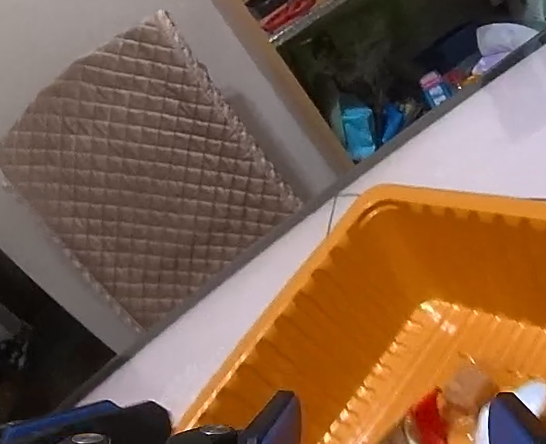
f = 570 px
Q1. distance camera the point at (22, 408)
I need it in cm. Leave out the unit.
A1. 244

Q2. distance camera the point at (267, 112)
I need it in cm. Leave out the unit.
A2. 131

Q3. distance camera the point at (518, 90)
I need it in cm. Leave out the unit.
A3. 45

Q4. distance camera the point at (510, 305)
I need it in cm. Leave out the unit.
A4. 28

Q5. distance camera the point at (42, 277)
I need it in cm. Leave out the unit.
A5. 136

